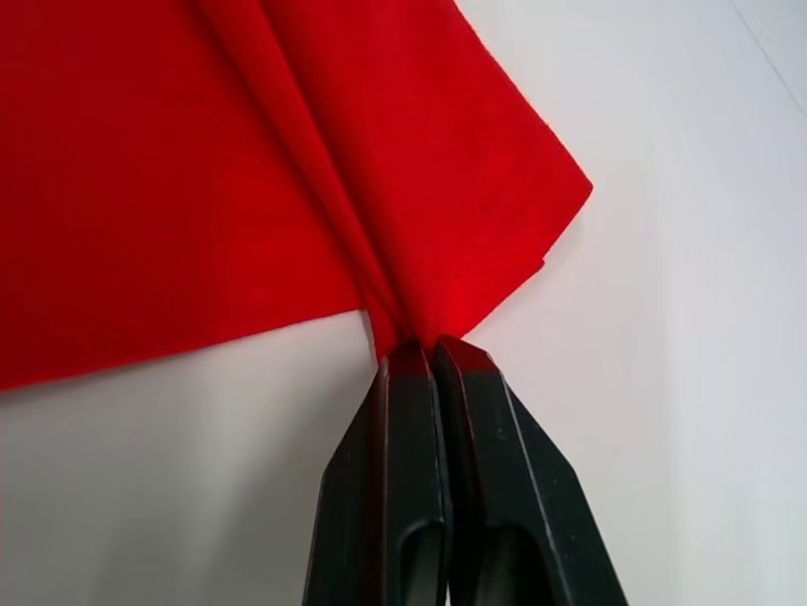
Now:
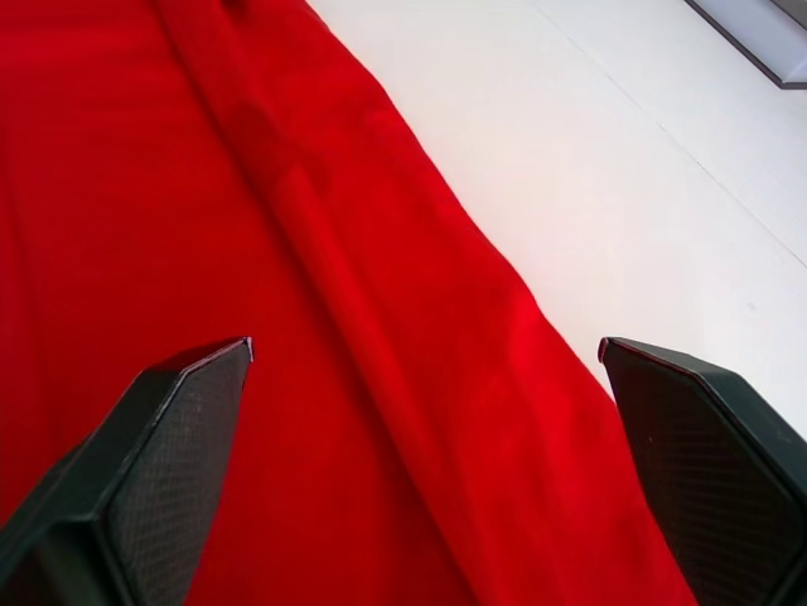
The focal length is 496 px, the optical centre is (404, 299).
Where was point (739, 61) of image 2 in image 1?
out of view
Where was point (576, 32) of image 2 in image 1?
out of view
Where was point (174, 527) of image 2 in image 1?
on the gripper
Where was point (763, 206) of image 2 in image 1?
out of view
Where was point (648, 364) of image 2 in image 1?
on the gripper
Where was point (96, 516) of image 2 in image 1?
on the gripper
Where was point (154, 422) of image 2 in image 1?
on the gripper
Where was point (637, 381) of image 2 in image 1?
on the gripper
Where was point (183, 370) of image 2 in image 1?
on the gripper
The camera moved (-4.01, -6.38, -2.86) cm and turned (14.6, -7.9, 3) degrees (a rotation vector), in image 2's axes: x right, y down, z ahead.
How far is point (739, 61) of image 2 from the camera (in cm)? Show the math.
In image 1: out of view, so can't triangulate
Depth ≈ 36.9 cm
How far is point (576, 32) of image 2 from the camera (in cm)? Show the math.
In image 1: out of view, so can't triangulate
Depth ≈ 32.0 cm
